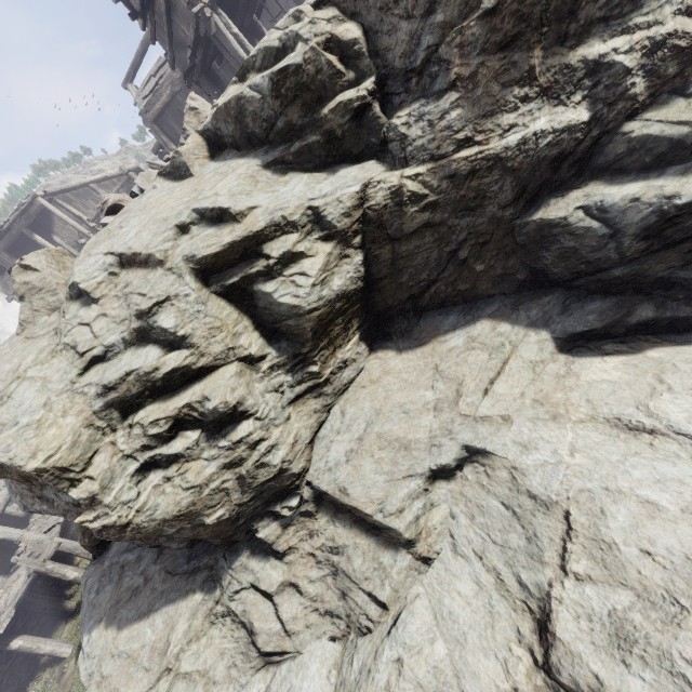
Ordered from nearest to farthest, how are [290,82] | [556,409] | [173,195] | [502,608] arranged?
1. [502,608]
2. [556,409]
3. [290,82]
4. [173,195]

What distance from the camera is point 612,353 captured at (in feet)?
14.3

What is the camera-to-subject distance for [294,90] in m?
4.36

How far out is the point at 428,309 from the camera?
5.44 metres

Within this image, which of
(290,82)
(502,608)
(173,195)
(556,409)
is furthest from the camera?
(173,195)

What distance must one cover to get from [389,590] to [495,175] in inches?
201

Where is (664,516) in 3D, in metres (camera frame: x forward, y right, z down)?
(2.88, 2.65, 1.42)

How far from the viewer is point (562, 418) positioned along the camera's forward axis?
3895mm

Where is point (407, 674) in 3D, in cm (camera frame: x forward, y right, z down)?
(347, 61, 329)

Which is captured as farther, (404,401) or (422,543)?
(404,401)

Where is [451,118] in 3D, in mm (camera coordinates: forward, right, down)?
(3957, 1206, -2603)

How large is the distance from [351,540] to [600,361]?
12.7ft

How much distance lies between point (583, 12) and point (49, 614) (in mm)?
22209

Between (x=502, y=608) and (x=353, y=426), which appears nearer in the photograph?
(x=502, y=608)

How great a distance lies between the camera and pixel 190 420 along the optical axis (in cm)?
428

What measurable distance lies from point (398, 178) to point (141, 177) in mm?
4226

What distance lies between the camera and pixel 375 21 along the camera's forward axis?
4.18 meters

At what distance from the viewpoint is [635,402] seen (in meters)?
3.63

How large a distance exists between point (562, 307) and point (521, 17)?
332cm

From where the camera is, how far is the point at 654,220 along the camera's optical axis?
371 centimetres

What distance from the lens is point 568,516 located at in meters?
3.31

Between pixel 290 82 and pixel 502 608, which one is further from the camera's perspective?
pixel 290 82

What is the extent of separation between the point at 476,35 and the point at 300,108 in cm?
216
